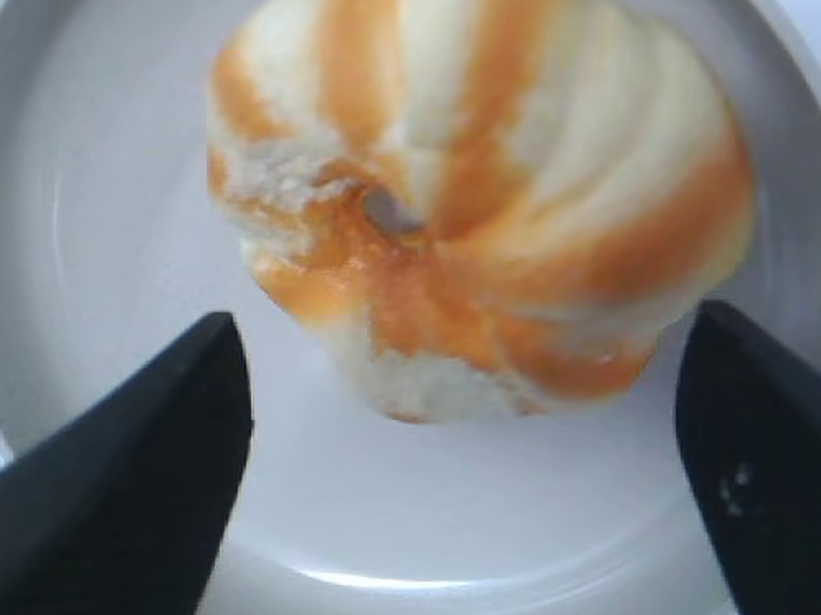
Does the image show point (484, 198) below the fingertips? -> No.
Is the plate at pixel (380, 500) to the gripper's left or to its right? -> It's left for the plate at pixel (380, 500).
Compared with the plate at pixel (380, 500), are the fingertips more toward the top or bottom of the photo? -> The fingertips are nearer the top of the photo than the plate at pixel (380, 500).
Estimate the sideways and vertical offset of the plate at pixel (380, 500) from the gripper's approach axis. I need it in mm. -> Go 22 mm left and 86 mm down.
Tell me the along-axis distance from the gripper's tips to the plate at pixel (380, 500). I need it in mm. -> Estimated 64 mm.
